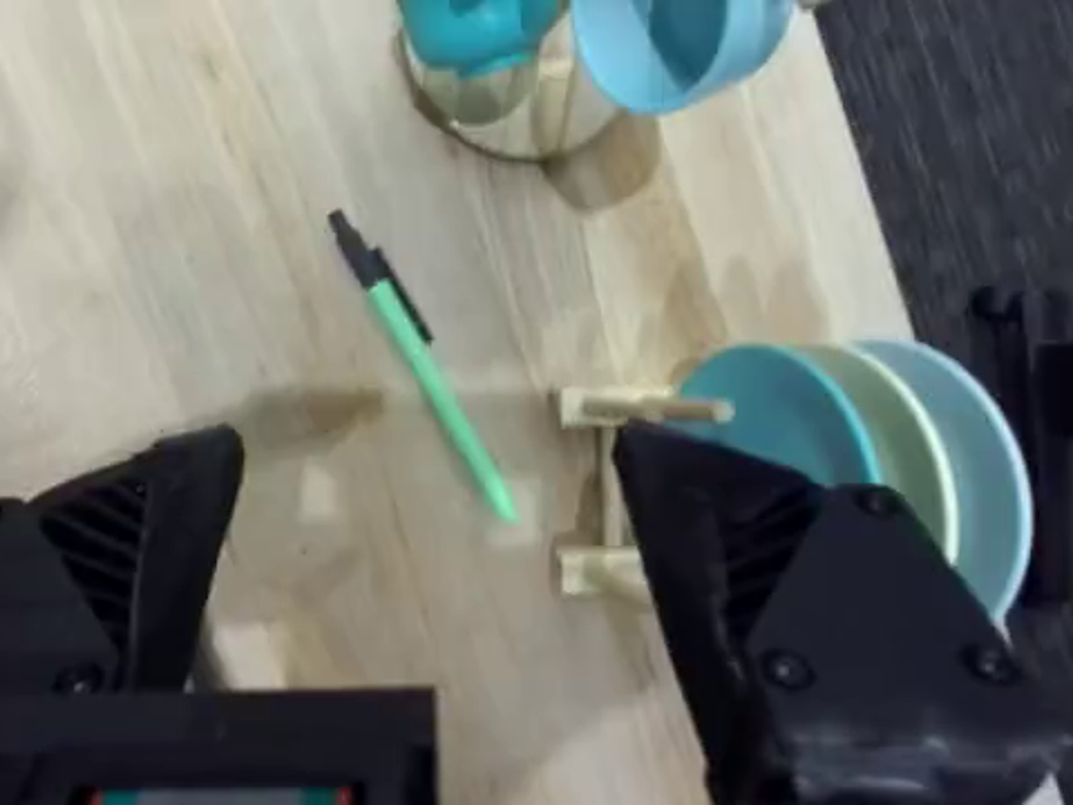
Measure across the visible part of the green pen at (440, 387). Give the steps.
Physical size ~ 14.5 cm
Edge pixels: (336, 210), (518, 519)
Apparent size = sqrt((518 - 336)**2 + (519 - 210)**2) = 359 px
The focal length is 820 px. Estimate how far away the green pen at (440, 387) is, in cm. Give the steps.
Depth = focal length * physical size / apparent size = 820 * 14.5 / 359 = 33.1 cm
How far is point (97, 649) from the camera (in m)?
0.134
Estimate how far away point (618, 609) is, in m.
0.349
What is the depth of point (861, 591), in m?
0.119
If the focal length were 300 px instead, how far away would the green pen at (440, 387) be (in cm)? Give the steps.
Depth = focal length * physical size / apparent size = 300 * 14.5 / 359 = 12.1 cm
